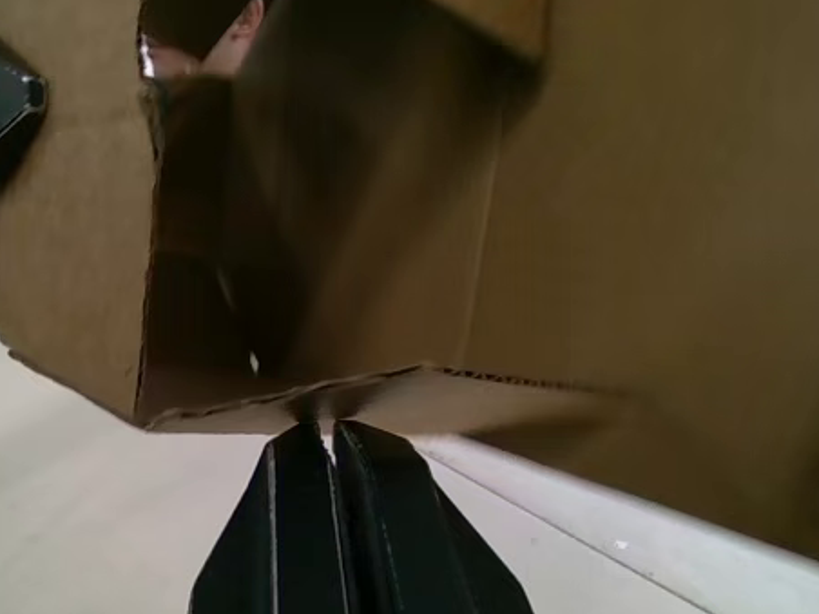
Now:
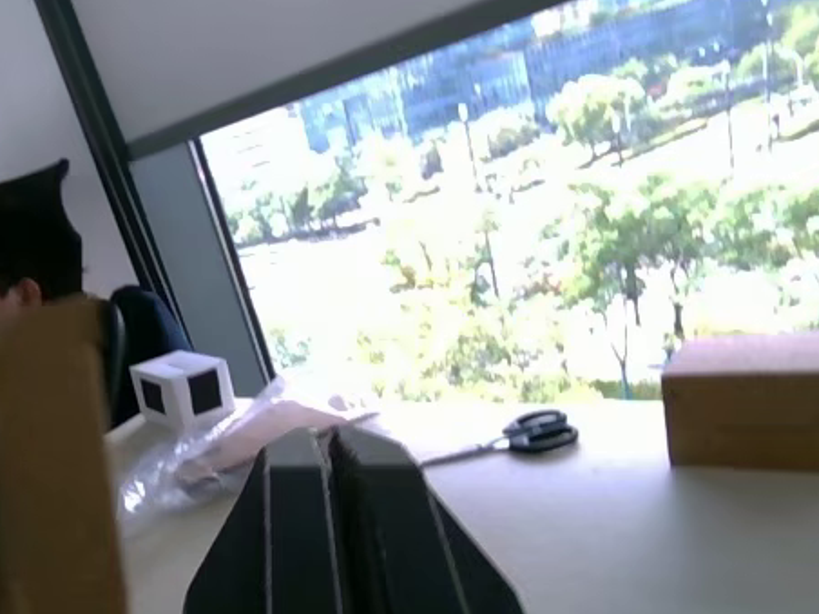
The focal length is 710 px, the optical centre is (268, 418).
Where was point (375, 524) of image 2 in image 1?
on the gripper
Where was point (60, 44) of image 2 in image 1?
out of view
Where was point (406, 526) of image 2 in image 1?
on the gripper
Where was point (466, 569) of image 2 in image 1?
on the gripper
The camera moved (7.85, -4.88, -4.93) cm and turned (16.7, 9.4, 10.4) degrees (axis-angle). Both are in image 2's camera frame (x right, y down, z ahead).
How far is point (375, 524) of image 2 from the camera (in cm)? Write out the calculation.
Same point in image 1: it moves with the camera, so can't triangulate
Depth by eye ≈ 7.0 cm
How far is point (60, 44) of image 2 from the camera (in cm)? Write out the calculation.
Same point in image 1: out of view, so can't triangulate
Depth by eye ≈ 103.2 cm
